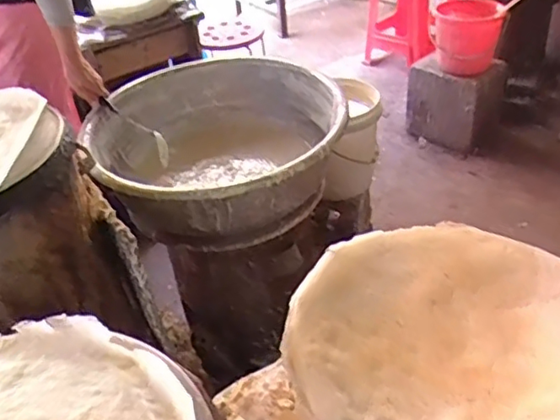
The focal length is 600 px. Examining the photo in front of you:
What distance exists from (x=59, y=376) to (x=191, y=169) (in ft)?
2.922

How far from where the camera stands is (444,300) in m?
0.704

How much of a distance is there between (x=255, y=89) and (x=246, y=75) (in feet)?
0.149

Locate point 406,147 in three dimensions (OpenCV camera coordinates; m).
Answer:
(0.508, -0.252, 2.384)

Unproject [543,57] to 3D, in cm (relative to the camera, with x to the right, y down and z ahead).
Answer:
(115.0, -66.4, 259.7)

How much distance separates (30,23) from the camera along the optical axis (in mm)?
1387

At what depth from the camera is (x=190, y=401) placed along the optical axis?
557mm

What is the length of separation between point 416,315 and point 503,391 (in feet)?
0.418

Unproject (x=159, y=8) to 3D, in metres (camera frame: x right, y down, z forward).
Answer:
(-0.416, -0.697, 2.062)

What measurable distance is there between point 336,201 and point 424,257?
2.973 feet

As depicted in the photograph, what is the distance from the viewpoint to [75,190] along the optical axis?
102.6 cm

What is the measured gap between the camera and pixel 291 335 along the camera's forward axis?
65.7cm

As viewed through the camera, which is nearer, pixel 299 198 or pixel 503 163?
pixel 299 198

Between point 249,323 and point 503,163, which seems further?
point 503,163

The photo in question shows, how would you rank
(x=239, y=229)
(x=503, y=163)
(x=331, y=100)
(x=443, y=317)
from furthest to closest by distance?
(x=503, y=163)
(x=331, y=100)
(x=239, y=229)
(x=443, y=317)

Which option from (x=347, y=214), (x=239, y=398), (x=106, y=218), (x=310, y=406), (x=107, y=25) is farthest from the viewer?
(x=107, y=25)

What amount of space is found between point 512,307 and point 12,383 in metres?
0.551

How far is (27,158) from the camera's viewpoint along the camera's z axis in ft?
3.017

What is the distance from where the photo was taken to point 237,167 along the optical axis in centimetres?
143.9

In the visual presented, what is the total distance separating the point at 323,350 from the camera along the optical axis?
652 millimetres

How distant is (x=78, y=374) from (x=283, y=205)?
701 mm

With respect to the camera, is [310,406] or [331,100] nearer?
[310,406]

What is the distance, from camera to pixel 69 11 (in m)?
1.300
